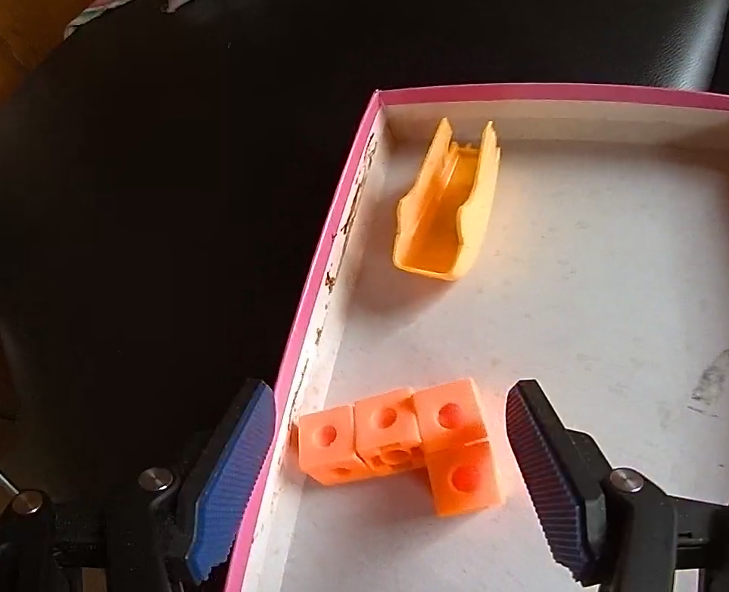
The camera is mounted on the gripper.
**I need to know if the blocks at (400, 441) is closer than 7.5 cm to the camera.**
No.

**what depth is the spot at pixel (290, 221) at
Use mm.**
From the viewpoint of this photo, the spot at pixel (290, 221) is 223 mm away.

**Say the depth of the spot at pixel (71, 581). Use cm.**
The spot at pixel (71, 581) appears at a camera distance of 6.0 cm.

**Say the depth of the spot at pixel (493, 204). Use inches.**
The depth of the spot at pixel (493, 204) is 7.2 in.

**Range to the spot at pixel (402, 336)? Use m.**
Seen from the camera, the spot at pixel (402, 336) lies at a depth of 0.172 m.

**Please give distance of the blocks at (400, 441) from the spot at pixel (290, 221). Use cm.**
The vector from the blocks at (400, 441) to the spot at pixel (290, 221) has a length of 12.9 cm.

